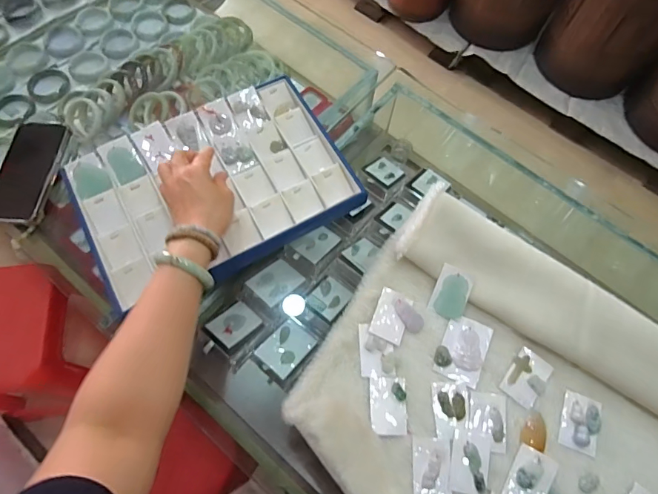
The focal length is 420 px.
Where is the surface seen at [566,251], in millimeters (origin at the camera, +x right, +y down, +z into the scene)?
(422, 9, 753)

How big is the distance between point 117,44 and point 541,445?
3.217 ft

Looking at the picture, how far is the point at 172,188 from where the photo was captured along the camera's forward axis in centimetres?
49.6

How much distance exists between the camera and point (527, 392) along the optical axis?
0.515 metres

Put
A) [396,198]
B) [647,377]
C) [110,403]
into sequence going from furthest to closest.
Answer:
[396,198]
[647,377]
[110,403]

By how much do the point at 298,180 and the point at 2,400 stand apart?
955 millimetres

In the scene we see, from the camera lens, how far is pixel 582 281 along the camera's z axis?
1.734 ft

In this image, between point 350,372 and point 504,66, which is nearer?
point 350,372

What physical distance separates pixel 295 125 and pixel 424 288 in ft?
0.985

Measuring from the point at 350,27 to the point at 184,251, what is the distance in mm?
1765

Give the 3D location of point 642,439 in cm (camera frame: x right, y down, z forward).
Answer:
(37.0, 22.7, 50.0)

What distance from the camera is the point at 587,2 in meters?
1.379

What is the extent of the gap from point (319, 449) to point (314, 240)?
1.020ft

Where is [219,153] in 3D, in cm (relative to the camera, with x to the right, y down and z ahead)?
(-15.4, -13.2, 59.8)

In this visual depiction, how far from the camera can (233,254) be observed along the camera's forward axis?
0.557 meters

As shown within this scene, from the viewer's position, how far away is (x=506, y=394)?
0.513m

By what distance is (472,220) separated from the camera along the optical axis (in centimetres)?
54.6

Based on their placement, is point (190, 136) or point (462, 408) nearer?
point (462, 408)

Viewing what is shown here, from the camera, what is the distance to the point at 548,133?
67.62 inches

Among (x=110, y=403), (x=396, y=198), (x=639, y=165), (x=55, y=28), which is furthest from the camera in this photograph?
(x=639, y=165)

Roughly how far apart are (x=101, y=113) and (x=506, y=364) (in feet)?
2.374

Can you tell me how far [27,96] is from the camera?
763 mm

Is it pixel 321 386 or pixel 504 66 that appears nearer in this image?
pixel 321 386
